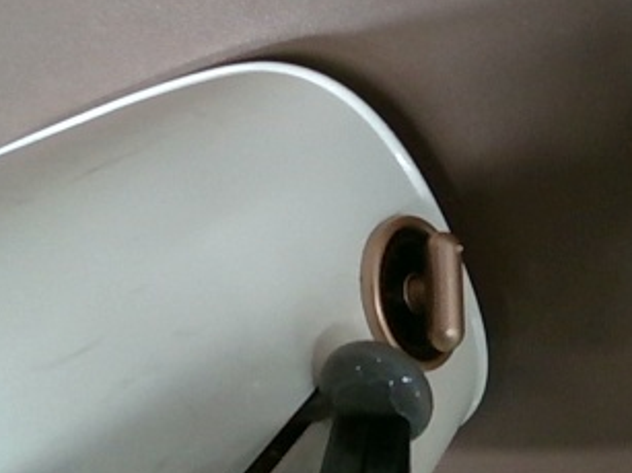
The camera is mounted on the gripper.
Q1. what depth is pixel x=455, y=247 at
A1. 0.199 metres

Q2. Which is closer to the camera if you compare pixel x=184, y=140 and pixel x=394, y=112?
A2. pixel x=184, y=140

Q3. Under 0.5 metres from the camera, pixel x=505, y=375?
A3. yes

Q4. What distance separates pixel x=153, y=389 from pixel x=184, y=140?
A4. 0.067 metres

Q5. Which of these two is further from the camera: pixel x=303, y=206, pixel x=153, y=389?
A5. pixel x=303, y=206

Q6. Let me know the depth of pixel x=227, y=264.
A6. 0.168 metres

